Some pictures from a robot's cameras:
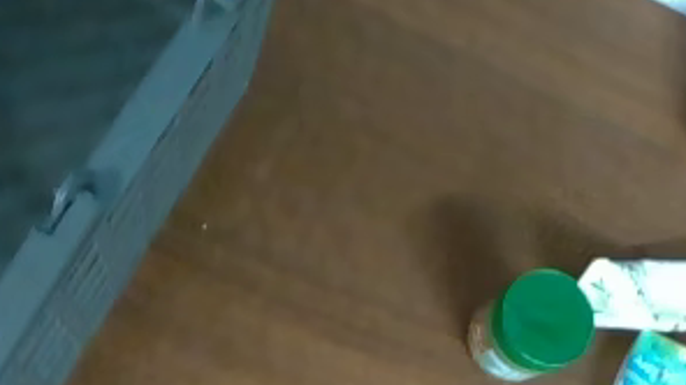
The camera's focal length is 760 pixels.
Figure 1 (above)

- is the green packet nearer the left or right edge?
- Right.
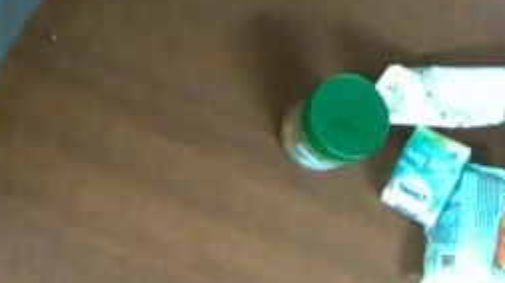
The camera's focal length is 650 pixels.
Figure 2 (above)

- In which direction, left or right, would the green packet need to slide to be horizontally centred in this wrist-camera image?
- Left.
